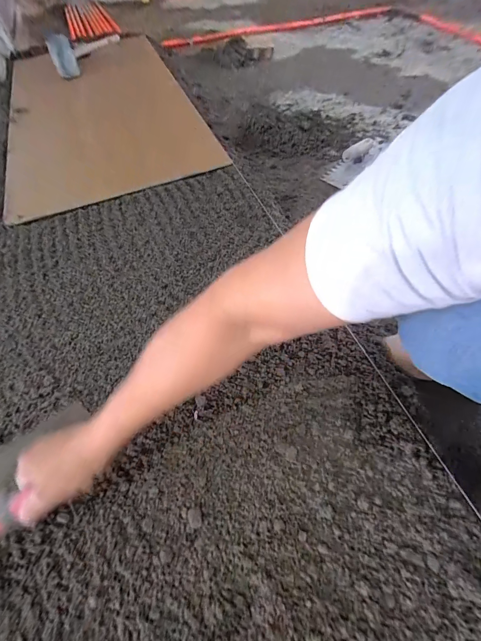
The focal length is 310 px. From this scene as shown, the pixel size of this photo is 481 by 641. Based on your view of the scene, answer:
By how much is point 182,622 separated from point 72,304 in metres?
0.52

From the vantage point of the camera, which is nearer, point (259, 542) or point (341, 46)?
point (259, 542)

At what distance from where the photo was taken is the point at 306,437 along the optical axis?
17.55 inches

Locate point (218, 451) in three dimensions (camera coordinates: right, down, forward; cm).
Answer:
(-3.2, 18.9, 44.4)

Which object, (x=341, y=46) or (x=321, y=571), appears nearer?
(x=321, y=571)

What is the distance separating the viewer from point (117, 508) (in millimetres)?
411

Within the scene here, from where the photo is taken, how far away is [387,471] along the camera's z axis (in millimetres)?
422

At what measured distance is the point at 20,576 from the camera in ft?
1.24

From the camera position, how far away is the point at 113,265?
65.2 cm

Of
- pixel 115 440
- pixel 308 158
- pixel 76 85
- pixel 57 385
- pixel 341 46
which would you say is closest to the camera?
pixel 115 440

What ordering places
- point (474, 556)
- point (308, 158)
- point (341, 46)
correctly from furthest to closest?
point (341, 46) → point (308, 158) → point (474, 556)

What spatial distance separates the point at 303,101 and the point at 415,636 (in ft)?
4.62

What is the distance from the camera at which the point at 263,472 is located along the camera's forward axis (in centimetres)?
42.9

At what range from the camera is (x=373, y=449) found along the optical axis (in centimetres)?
43.7

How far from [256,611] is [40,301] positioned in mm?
612

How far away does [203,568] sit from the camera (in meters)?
0.38

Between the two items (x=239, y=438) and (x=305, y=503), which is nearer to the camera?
(x=305, y=503)

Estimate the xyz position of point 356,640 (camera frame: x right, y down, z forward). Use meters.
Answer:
(0.126, 0.349, 0.335)

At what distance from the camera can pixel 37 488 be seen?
31.8cm

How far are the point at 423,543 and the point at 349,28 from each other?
2.03 meters

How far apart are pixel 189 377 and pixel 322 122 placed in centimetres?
108.8

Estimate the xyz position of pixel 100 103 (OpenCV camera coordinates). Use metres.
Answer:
(-0.574, -0.890, 1.259)

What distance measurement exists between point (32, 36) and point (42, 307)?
193.9 centimetres
